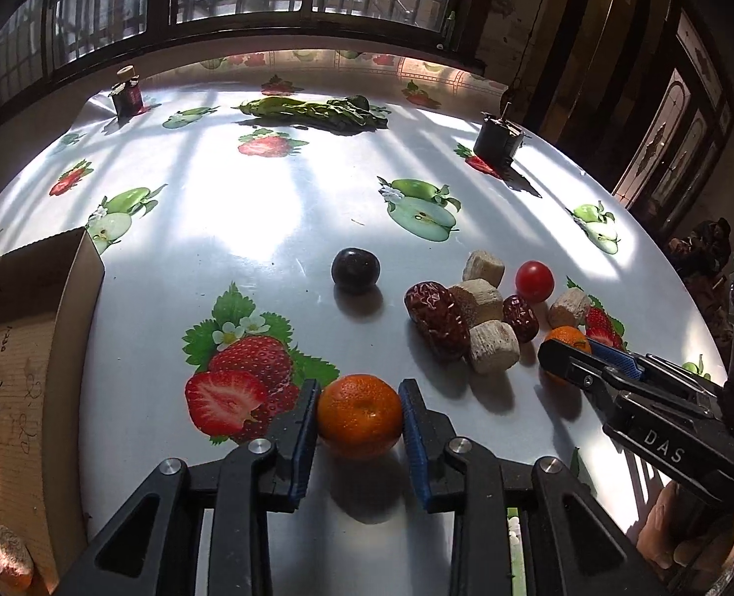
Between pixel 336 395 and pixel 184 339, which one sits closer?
pixel 336 395

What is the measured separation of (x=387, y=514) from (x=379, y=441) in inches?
1.69

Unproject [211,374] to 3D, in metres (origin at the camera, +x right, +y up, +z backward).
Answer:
(-0.074, -0.036, -0.128)

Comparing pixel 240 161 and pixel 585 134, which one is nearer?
pixel 240 161

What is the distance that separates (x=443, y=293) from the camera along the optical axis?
154 millimetres

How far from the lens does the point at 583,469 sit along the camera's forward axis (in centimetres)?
12.5

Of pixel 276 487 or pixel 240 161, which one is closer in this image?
pixel 276 487

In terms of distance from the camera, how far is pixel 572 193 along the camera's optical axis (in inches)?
13.80

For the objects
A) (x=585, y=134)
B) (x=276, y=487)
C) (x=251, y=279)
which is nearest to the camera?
(x=276, y=487)

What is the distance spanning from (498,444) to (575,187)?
0.407 metres

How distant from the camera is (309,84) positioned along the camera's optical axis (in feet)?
1.464

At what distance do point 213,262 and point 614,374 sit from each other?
0.738 feet

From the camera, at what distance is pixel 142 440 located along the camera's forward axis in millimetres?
99

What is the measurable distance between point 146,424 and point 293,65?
59.0 centimetres

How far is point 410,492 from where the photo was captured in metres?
0.112

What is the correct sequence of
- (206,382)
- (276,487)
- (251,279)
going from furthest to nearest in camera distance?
(251,279) > (206,382) > (276,487)

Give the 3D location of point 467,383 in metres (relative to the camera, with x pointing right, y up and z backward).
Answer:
(0.054, -0.045, -0.151)

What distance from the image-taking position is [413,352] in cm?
15.7

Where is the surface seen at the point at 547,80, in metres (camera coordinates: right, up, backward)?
(0.799, 0.966, -0.902)

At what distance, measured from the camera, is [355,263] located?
6.42 inches

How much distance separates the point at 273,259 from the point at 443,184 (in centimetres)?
19.0

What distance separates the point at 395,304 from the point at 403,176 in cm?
15.7

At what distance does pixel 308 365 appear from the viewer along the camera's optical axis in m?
0.142
